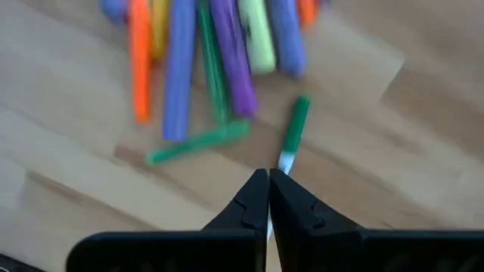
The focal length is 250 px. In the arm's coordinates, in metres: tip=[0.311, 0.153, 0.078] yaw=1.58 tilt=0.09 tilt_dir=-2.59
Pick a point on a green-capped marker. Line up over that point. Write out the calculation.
Green-capped marker: pixel (215, 79)
Where the gripper would land: (265, 127)
Offset right in the picture ≈ -0.037 m
Offset up in the picture ≈ 0.037 m
Picture right, in the arm's axes = (cos(yaw), sin(yaw)) = (cos(1.58), sin(1.58)) = (-0.009, 1.000)
Picture up, in the arm's axes = (-sin(yaw), cos(yaw)) = (-1.000, -0.009)
Move = offset right × picture right + offset up × picture up = -0.037 × (-0.009, 1.000) + 0.037 × (-1.000, -0.009) = (-0.037, -0.037) m
Goal = tip + move = (0.311, 0.153) + (-0.037, -0.037) = (0.274, 0.116) m
Distance to move = √((-0.037)² + (-0.037)²) = 0.052 m
Already lined up (within 0.02 m)? 0.052 ≥ 0.02, so no
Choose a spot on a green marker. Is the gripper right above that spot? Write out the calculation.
Green marker: pixel (232, 131)
Where the gripper would land: (265, 127)
Offset right in the picture ≈ -0.025 m
Offset up in the picture ≈ -0.001 m
Picture right, in the arm's axes = (cos(yaw), sin(yaw)) = (cos(1.58), sin(1.58)) = (-0.009, 1.000)
Picture up, in the arm's axes = (-sin(yaw), cos(yaw)) = (-1.000, -0.009)
Move = offset right × picture right + offset up × picture up = -0.025 × (-0.009, 1.000) + (-0.001) × (-1.000, -0.009) = (0.001, -0.025) m
Goal = tip + move = (0.311, 0.153) + (0.001, -0.025) = (0.312, 0.128) m
Distance to move = √(0.001² + (-0.025)²) = 0.025 m
Lined up (within 0.02 m)? 0.025 ≥ 0.02, so no
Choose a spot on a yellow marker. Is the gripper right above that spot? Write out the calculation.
Yellow marker: pixel (159, 31)
Where the gripper would land: (265, 127)
Offset right in the picture ≈ -0.074 m
Offset up in the picture ≈ 0.071 m
Picture right, in the arm's axes = (cos(yaw), sin(yaw)) = (cos(1.58), sin(1.58)) = (-0.009, 1.000)
Picture up, in the arm's axes = (-sin(yaw), cos(yaw)) = (-1.000, -0.009)
Move = offset right × picture right + offset up × picture up = -0.074 × (-0.009, 1.000) + 0.071 × (-1.000, -0.009) = (-0.070, -0.075) m
Goal = tip + move = (0.311, 0.153) + (-0.070, -0.075) = (0.241, 0.078) m
Distance to move = √((-0.070)² + (-0.075)²) = 0.103 m
Lined up (within 0.02 m)? 0.103 ≥ 0.02, so no
